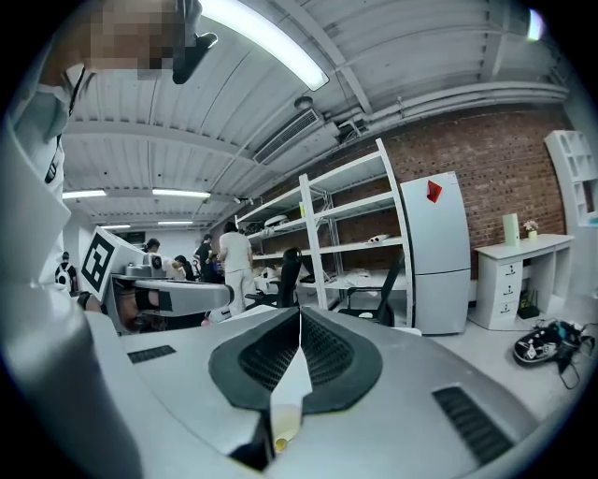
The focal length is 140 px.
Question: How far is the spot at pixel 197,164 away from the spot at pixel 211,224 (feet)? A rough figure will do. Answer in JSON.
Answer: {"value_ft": 14}

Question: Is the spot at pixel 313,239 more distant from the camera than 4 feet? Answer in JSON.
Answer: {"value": true}

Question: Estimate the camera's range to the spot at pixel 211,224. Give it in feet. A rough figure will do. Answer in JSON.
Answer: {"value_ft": 19}

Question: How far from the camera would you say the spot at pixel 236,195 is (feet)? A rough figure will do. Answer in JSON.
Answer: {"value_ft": 13}

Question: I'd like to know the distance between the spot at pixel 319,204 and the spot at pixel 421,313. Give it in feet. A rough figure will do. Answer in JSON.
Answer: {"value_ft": 7}

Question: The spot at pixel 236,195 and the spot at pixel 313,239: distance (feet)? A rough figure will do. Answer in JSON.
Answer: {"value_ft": 11}

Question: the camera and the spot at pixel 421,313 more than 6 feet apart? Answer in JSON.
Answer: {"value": false}

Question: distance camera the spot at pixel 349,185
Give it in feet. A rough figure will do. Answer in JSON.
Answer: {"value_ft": 6}

